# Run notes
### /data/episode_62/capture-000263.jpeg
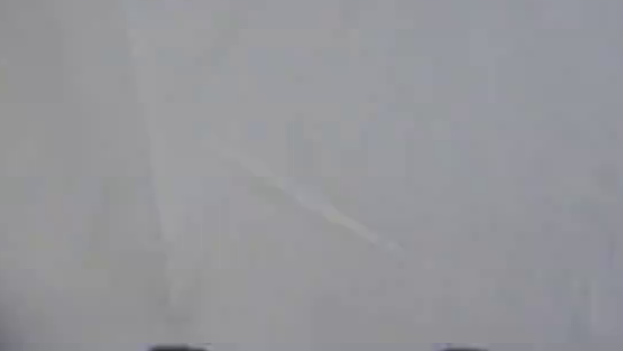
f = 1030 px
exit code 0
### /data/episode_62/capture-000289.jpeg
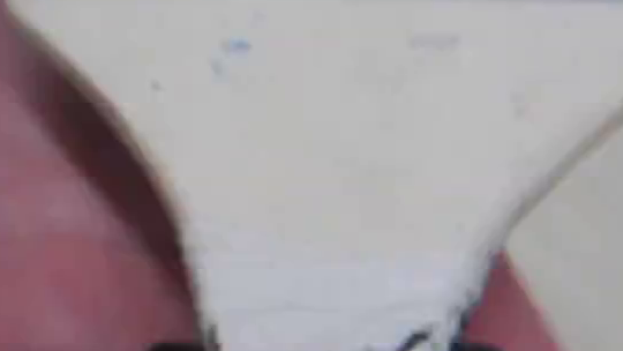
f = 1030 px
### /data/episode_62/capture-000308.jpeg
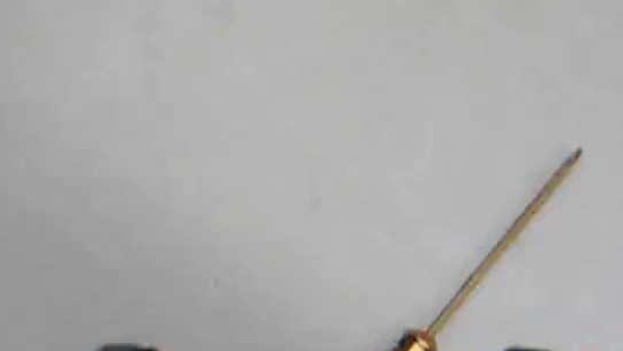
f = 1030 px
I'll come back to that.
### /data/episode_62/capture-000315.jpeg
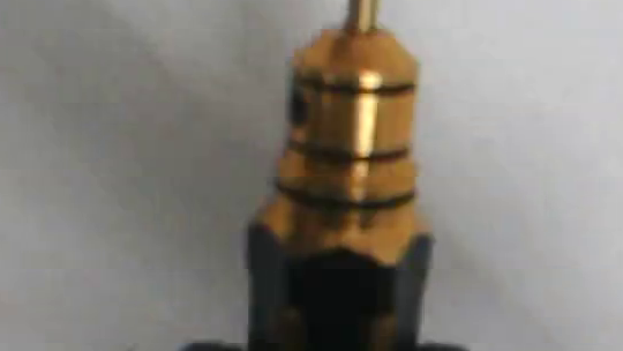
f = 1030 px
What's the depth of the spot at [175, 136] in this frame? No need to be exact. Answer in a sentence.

The spot at [175, 136] sits about 13 cm away.

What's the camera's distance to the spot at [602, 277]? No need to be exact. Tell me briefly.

Approximately 14 cm.

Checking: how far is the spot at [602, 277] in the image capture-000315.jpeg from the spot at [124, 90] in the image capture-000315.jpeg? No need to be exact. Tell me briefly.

Straight line: 7 cm.

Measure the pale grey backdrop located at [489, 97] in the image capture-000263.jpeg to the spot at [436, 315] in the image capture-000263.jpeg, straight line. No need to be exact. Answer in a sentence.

They're about 14 cm apart.

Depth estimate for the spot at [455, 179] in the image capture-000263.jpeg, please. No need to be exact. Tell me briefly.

61 cm.

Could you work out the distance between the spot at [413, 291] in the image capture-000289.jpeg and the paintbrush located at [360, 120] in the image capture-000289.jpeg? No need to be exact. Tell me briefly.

Looks like 2 cm.

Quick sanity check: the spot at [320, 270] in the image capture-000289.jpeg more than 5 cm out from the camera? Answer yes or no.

Yes.

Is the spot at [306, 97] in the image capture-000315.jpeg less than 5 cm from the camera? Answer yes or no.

No.

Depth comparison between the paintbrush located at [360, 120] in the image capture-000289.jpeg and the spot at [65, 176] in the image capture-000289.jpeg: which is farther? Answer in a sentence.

It's the spot at [65, 176] in the image capture-000289.jpeg.

